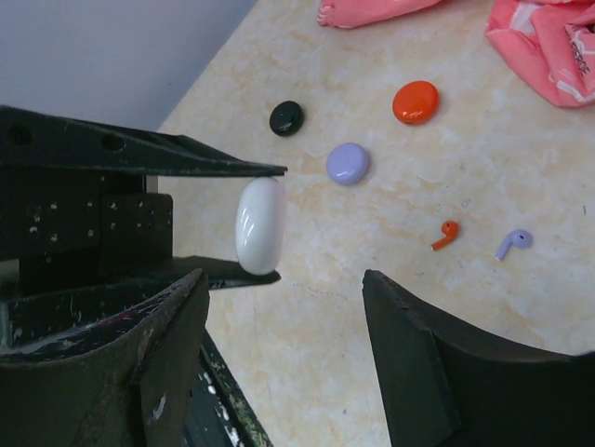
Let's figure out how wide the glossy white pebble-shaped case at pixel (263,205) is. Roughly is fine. About 2cm.
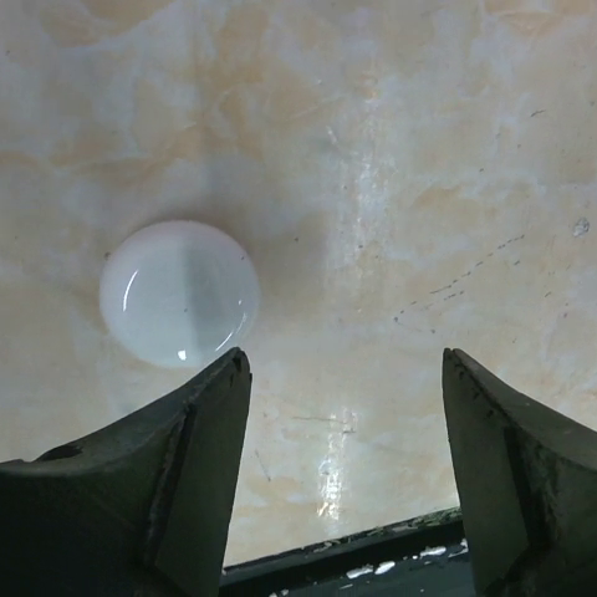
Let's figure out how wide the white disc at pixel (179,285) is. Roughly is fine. About 5cm.
